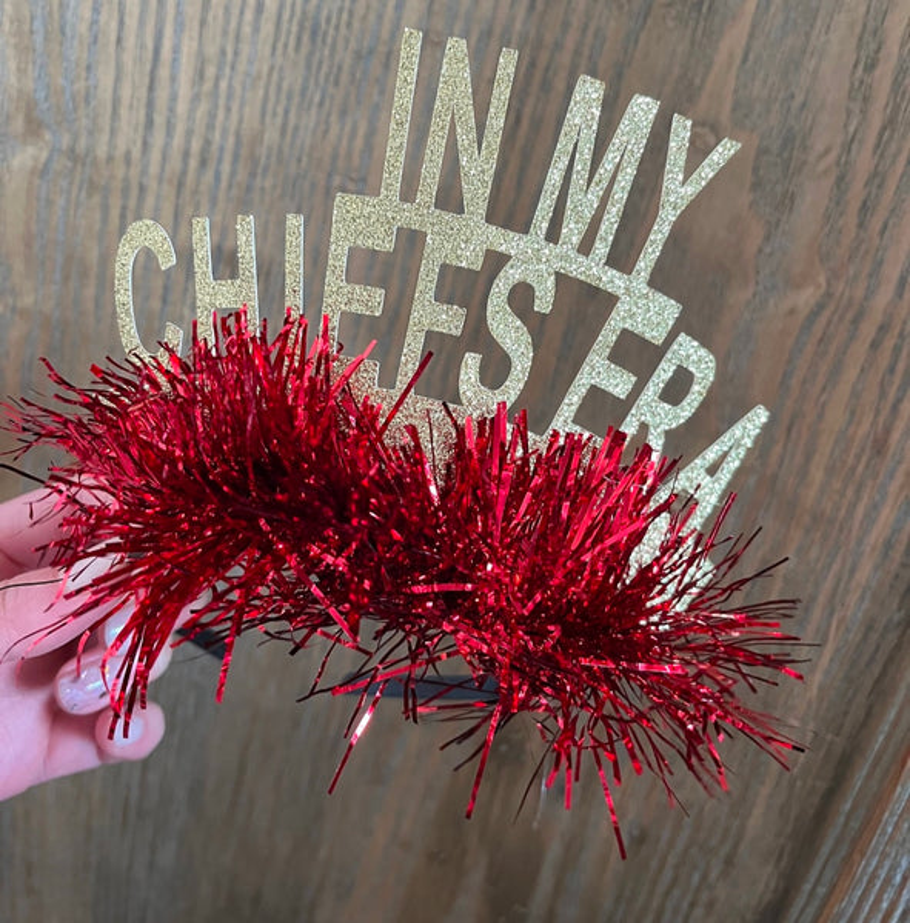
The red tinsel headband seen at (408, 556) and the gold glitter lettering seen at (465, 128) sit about 13.6 cm from each other.
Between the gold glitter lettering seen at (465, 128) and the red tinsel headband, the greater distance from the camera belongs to the gold glitter lettering.
